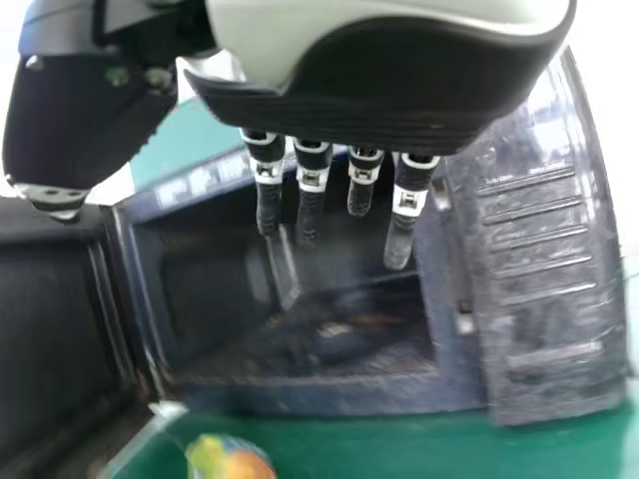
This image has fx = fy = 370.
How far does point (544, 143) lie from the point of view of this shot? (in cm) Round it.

20 centimeters

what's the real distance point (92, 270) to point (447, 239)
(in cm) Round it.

37 centimeters

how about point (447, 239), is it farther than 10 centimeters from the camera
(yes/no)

yes

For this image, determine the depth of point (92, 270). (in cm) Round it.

35 centimeters

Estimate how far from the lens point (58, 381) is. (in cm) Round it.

27 centimeters

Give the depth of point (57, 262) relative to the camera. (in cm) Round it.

31 centimeters

